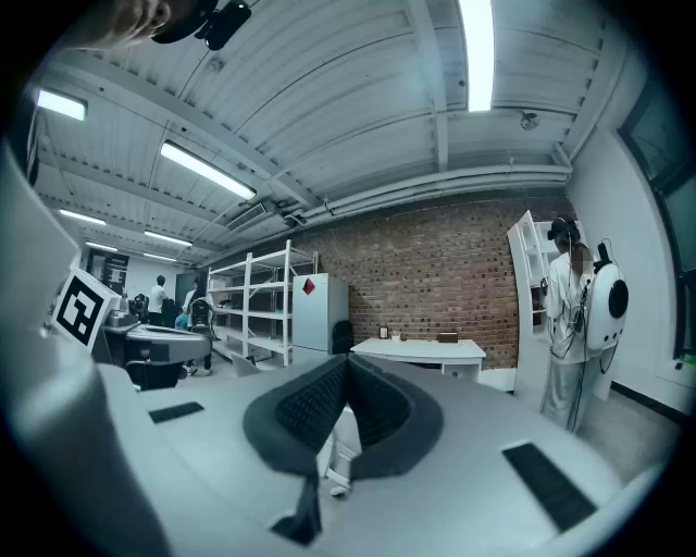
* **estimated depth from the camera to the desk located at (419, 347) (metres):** 1.44
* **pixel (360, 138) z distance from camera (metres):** 1.43
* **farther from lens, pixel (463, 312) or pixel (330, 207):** pixel (330, 207)
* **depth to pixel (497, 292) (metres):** 1.41
